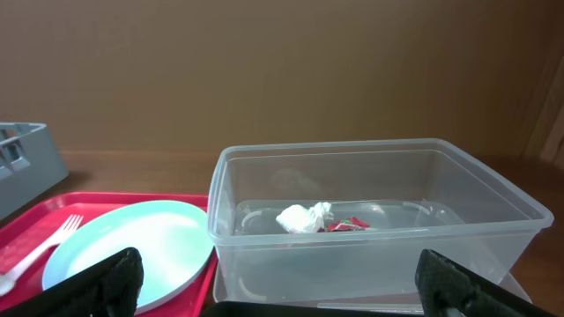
Operator: distance camera the spot at pixel (248, 173)
(Unit: cm)
Robot: ~39.5 cm
Operator: Which is the far one, the spot at pixel (85, 203) or the spot at pixel (208, 286)?
Robot: The spot at pixel (85, 203)
Operator: Which of these two is further from the camera: the spot at pixel (350, 87), the spot at pixel (217, 181)?
Robot: The spot at pixel (350, 87)
Operator: Give me the range from the camera to the spot at pixel (156, 118). (Unit: cm)
Robot: ~60.8 cm
Operator: Check whether the distance from the camera to the spot at pixel (478, 89) is below 120 cm. Answer yes or no.
Robot: Yes
